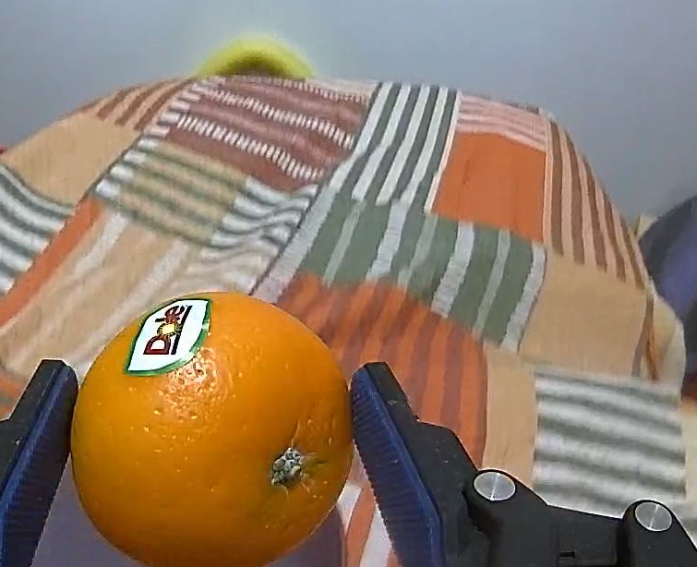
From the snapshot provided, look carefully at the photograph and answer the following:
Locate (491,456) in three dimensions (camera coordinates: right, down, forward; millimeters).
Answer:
(86, 99, 314)

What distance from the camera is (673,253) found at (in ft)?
4.07

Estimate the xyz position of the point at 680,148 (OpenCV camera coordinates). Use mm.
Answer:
(920, -326, 1322)

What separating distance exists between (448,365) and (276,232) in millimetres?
179

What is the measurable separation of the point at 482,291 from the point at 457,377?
105 mm

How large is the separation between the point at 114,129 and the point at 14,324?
10.34 inches

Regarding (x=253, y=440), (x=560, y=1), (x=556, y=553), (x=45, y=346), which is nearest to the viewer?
(x=556, y=553)

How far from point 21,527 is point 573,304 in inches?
18.41

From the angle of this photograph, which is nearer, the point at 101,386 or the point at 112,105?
the point at 101,386

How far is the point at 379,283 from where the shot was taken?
1.400ft

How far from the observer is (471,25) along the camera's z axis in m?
1.20

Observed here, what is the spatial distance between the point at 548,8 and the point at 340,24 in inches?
19.74

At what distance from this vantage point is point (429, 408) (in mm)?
347

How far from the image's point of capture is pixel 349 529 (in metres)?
0.27

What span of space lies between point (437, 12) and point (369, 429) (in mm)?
1277

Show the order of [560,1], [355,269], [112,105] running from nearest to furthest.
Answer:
1. [355,269]
2. [112,105]
3. [560,1]

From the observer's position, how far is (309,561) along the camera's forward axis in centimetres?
24.6

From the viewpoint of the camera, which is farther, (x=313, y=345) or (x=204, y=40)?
(x=204, y=40)

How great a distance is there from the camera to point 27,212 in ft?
1.43

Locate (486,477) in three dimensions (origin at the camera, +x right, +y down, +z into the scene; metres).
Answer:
(0.023, 0.030, 0.084)

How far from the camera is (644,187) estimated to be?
1399 mm

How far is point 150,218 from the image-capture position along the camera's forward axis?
473 mm

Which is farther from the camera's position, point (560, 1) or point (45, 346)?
point (560, 1)
